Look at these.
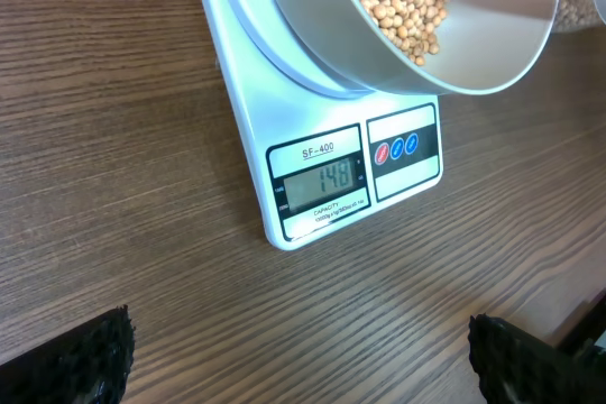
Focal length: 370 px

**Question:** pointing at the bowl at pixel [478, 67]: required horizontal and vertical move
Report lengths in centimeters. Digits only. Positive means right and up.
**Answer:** (8.8, 5.2)

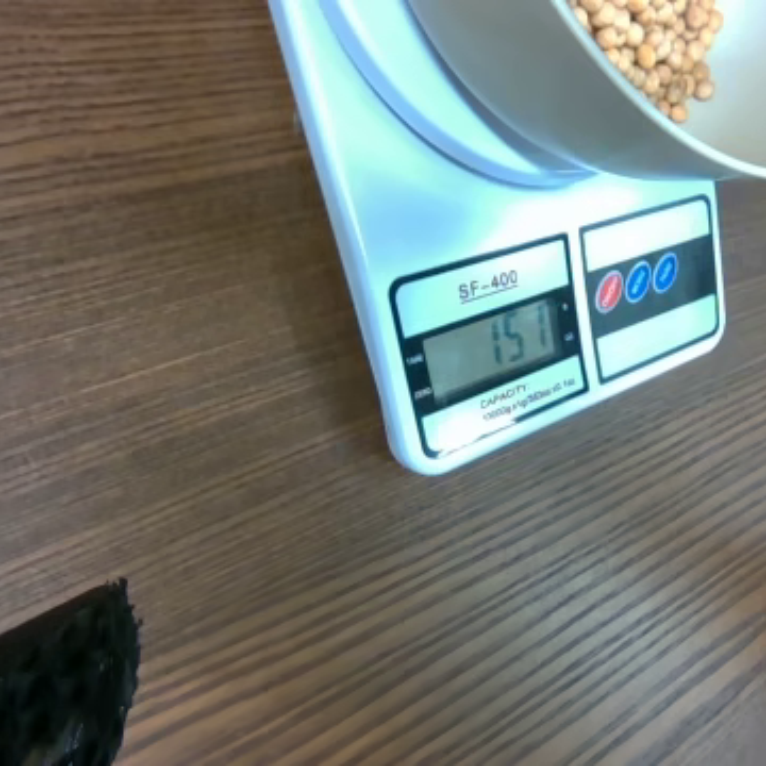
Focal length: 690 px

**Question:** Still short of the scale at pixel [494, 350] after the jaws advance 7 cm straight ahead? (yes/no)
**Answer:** yes

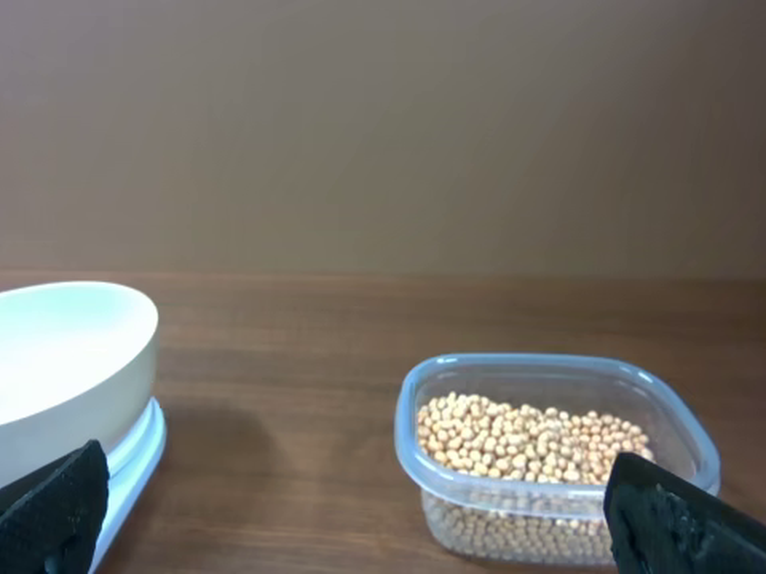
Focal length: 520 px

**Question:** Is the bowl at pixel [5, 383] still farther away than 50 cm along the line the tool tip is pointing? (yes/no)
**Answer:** no

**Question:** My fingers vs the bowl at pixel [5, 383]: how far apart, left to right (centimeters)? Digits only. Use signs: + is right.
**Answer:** -24.9

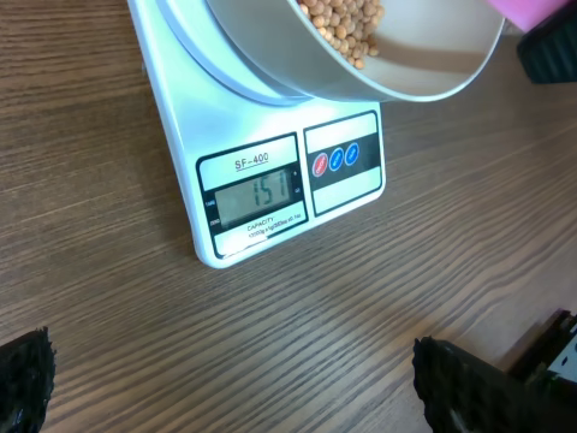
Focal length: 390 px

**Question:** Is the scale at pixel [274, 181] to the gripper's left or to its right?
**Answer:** right

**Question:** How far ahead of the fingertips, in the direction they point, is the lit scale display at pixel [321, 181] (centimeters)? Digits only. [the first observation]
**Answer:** 12.7

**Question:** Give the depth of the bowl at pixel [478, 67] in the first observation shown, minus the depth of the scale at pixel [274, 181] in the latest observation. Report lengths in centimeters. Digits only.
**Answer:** -3.1

